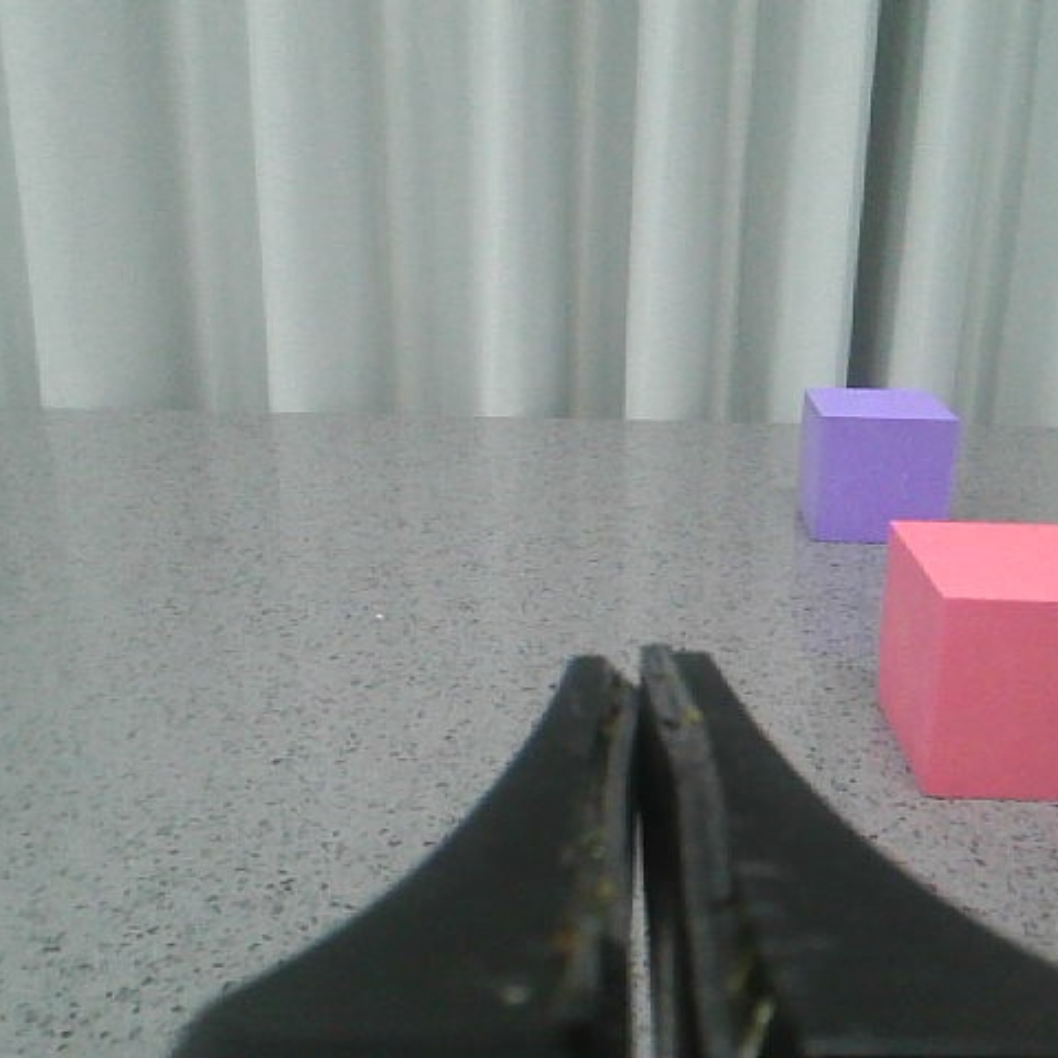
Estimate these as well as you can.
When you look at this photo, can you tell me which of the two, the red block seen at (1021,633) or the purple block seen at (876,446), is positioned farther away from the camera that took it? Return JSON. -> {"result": "purple block"}
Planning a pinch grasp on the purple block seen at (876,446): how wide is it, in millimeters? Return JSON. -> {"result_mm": 68}
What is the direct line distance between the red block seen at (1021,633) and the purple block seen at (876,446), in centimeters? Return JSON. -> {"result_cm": 20}
